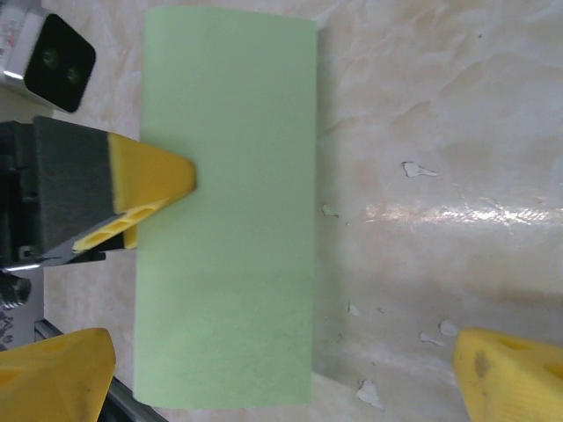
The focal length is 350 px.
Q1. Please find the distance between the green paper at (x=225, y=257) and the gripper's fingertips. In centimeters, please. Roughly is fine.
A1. 8

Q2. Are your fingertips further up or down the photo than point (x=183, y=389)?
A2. up

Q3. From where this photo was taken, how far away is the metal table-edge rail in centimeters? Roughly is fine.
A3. 38

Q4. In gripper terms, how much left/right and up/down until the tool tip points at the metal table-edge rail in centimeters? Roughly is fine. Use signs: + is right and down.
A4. (-18, +28)

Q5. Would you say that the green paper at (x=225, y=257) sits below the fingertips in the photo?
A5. no

